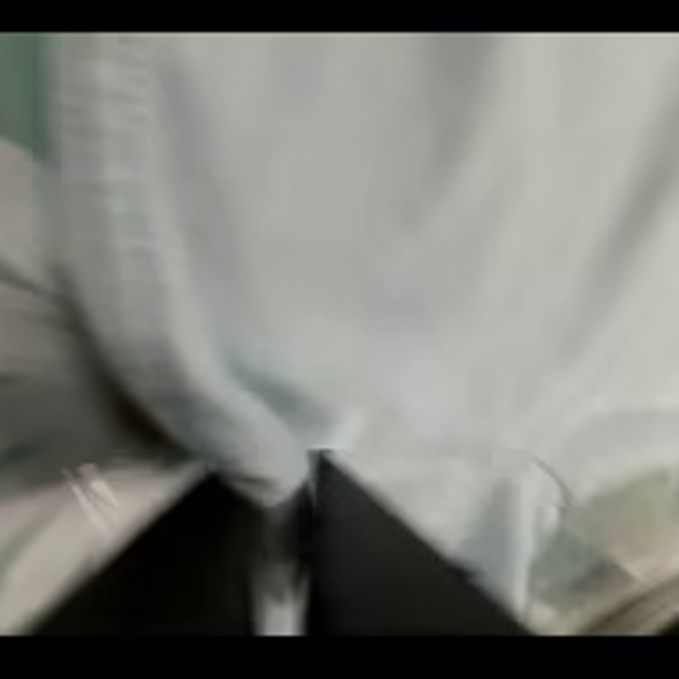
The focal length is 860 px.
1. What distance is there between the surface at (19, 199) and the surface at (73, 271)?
about 0.6 inches
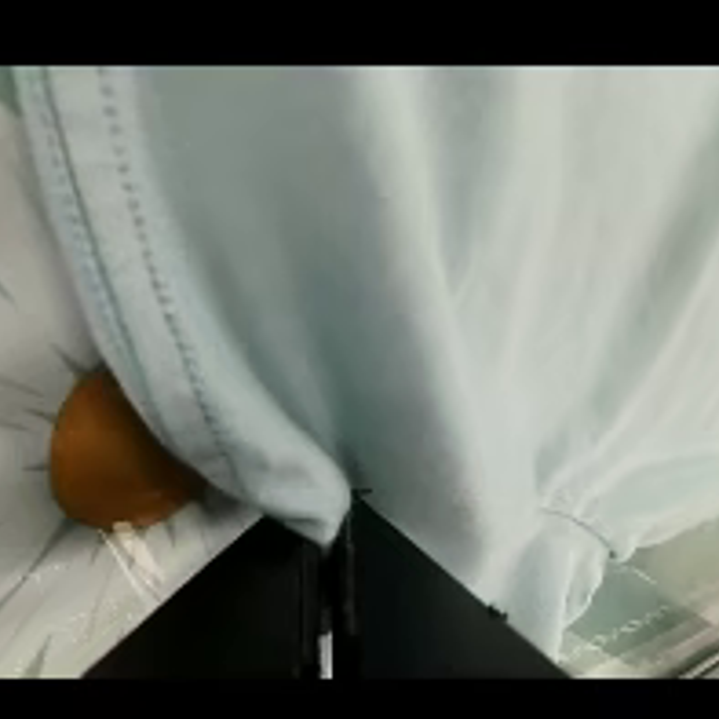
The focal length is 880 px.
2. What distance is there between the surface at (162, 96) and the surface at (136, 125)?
about 0.2 inches
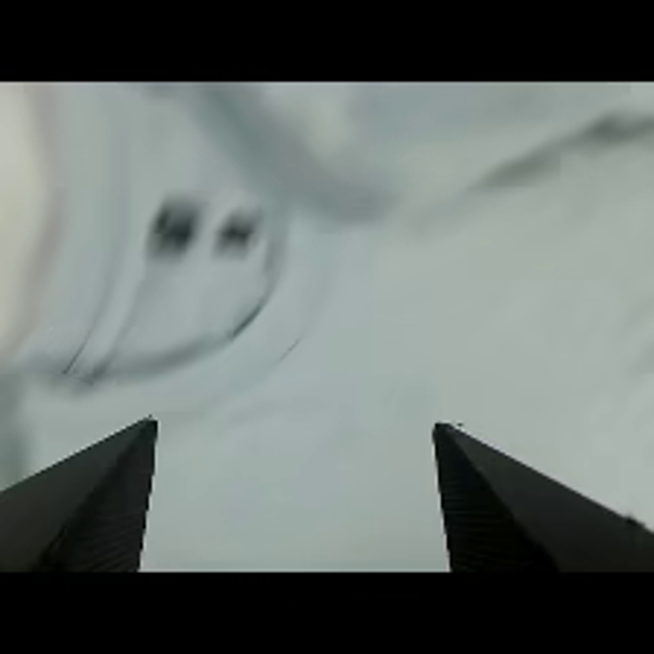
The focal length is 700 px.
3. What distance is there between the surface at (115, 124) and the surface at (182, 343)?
about 3.5 inches
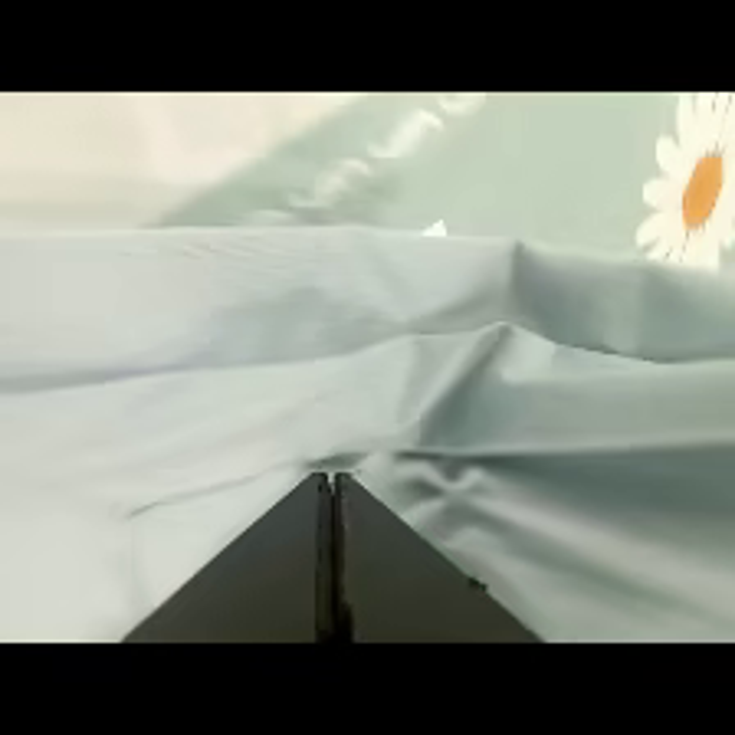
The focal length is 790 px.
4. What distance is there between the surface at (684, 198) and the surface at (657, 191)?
about 1.2 inches
